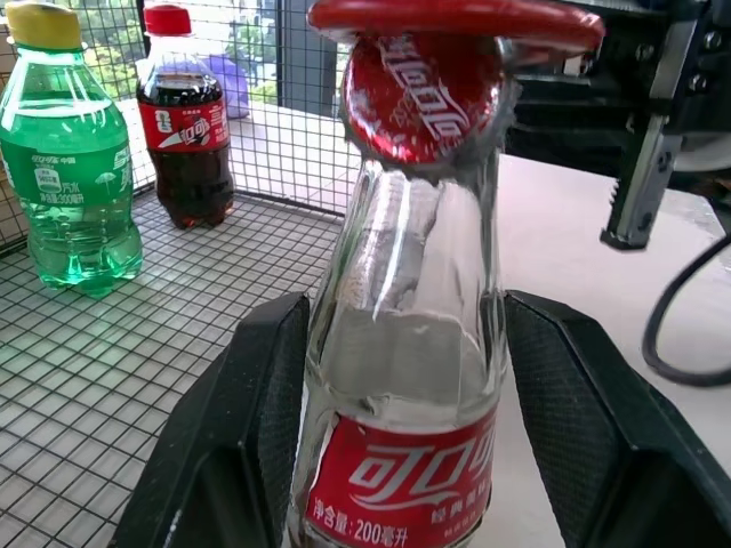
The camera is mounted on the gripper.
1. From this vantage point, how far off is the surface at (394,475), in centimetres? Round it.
9 cm
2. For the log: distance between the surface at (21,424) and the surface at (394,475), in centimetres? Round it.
20 cm
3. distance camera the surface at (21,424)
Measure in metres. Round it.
0.21 m
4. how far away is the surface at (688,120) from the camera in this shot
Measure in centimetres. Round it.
13 cm
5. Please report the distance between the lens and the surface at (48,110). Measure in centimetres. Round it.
23 cm
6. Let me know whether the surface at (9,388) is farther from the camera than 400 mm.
No
